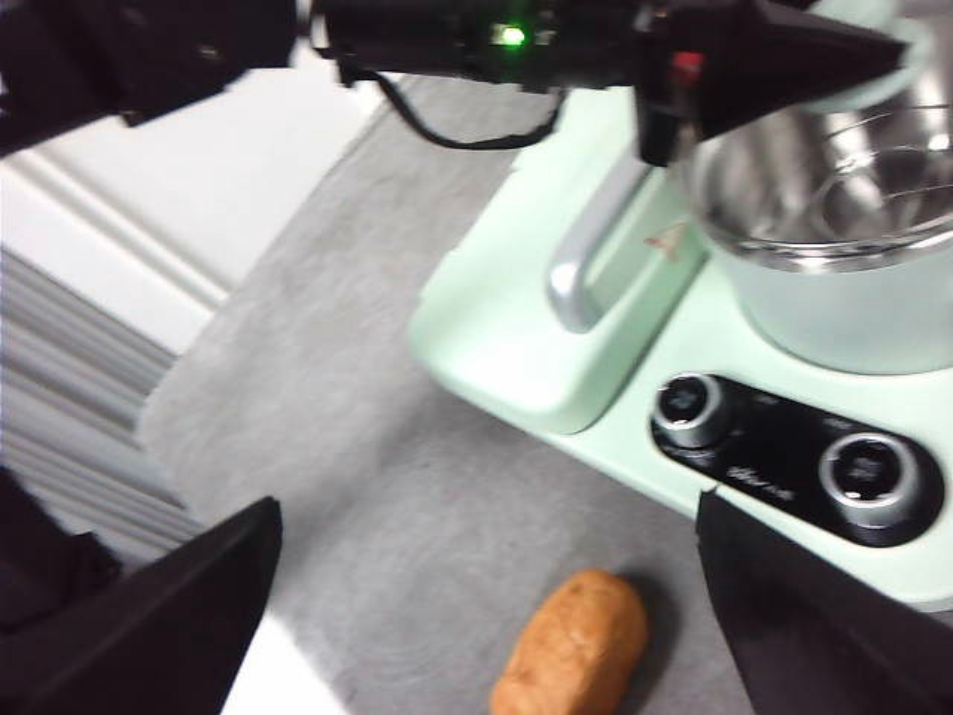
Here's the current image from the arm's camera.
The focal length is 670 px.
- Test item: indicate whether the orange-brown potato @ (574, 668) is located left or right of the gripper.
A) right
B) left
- A
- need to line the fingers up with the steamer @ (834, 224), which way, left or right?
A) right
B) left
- A
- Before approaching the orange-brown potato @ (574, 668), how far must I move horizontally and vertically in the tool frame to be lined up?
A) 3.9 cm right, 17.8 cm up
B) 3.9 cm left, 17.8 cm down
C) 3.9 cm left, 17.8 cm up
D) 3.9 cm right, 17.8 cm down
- D
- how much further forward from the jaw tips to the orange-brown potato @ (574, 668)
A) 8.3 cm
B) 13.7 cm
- B
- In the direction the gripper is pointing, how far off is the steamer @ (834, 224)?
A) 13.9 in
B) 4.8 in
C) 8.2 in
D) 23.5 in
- C
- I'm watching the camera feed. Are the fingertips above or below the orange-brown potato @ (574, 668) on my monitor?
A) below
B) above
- B
